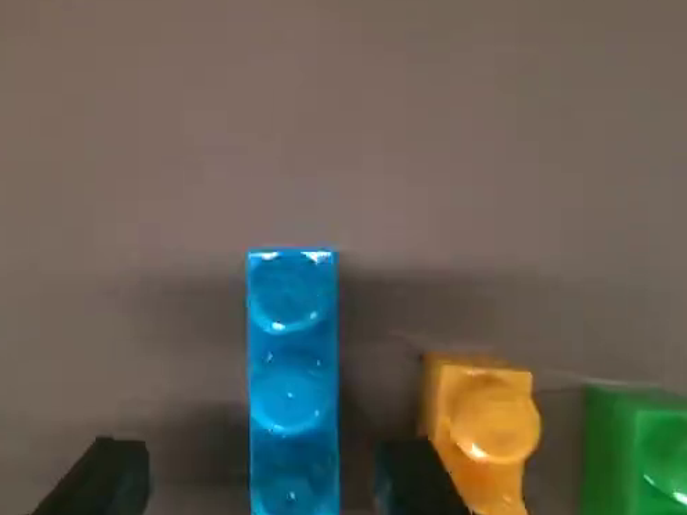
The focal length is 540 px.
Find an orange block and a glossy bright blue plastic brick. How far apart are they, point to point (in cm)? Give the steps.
Orange block: at (481, 420), depth ≈ 16.6 cm
Glossy bright blue plastic brick: at (290, 281), depth ≈ 16.8 cm
Difference across the image ≈ 7.3 cm
Depth difference = 16.8 − 16.6 = 0.2 cm
Distance = √(difference across the image² + depth difference²) = √(7.3² + 0.2²) = 7.3 cm
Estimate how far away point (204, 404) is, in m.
0.22
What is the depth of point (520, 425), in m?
0.16
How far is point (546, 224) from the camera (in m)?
0.21
